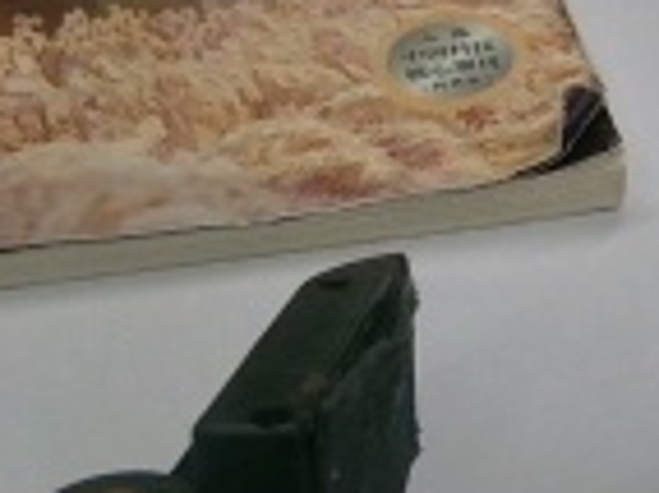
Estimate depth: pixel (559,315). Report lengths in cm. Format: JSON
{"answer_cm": 15.7}
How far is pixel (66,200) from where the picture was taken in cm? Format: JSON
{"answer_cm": 17.6}
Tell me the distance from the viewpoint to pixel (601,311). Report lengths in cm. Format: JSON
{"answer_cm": 15.6}
